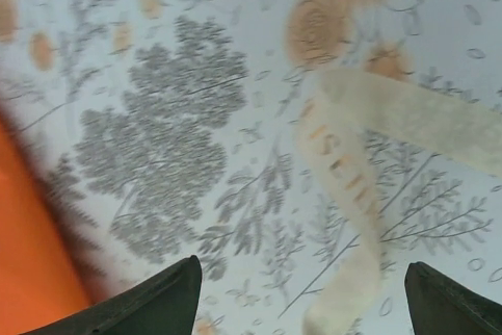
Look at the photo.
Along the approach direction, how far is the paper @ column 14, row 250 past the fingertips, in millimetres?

71 mm ahead.

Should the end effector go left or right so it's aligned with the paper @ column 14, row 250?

Left.

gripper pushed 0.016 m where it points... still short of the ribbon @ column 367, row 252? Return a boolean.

true

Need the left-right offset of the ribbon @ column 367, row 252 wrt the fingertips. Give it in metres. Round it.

Looks like 0.03 m right.

